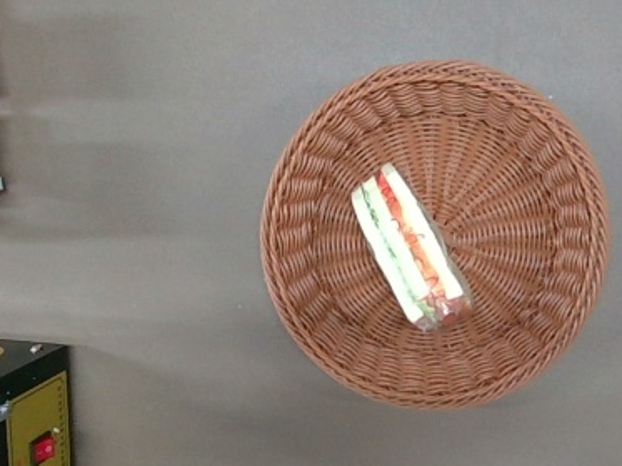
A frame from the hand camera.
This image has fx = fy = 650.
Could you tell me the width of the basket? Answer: 29.1 cm
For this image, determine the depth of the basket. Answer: 57.2 cm
